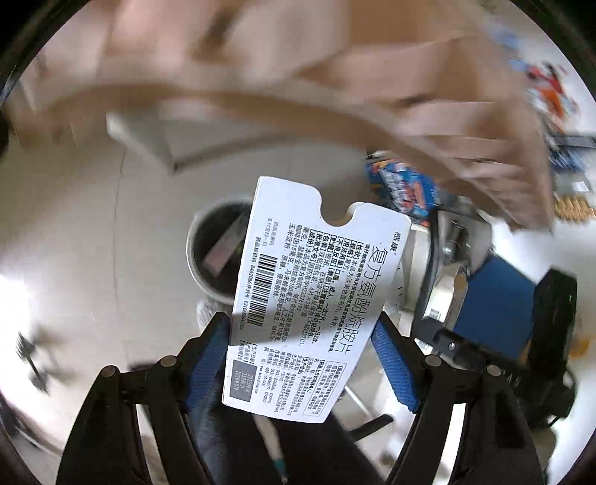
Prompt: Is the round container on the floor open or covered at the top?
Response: Open at the top

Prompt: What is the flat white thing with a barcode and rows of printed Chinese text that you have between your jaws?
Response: It is a piece of white printed medicine packaging with a notch cut into its top edge.

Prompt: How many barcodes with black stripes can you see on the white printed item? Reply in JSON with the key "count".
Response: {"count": 1}

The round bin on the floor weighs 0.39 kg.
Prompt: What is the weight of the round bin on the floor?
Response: 0.39 kg

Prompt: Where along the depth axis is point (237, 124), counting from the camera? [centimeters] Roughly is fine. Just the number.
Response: 69

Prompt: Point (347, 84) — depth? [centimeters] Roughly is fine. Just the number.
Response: 10

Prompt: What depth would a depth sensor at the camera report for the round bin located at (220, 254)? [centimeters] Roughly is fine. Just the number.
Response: 54

